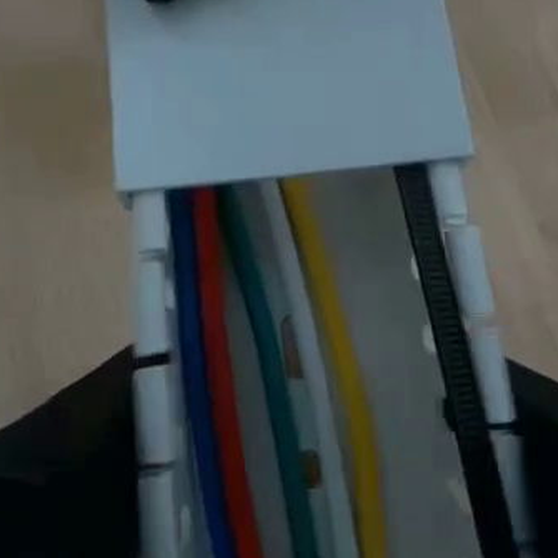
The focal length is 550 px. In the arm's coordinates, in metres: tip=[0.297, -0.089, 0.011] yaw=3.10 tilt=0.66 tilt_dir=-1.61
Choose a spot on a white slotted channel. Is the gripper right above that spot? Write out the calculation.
White slotted channel: pixel (149, 300)
Where the gripper would land: (303, 360)
Offset right in the picture ≈ -0.025 m
Offset up in the picture ≈ 0.004 m
Picture right, in the arm's axes = (cos(yaw), sin(yaw)) = (cos(3.10), sin(3.10)) = (-0.999, 0.042)
Picture up, in the arm's axes = (-sin(yaw), cos(yaw)) = (-0.042, -0.999)
Move = offset right · picture right + offset up · picture up = -0.025 · (-0.999, 0.042) + 0.004 · (-0.042, -0.999) = (0.025, -0.005) m
Target = tip + move = (0.297, -0.089) + (0.025, -0.005) = (0.322, -0.094) m
Distance to move = √(0.025² + (-0.005)²) = 0.025 m
Lined up (within 0.02 m)? 0.025 ≥ 0.02, so no
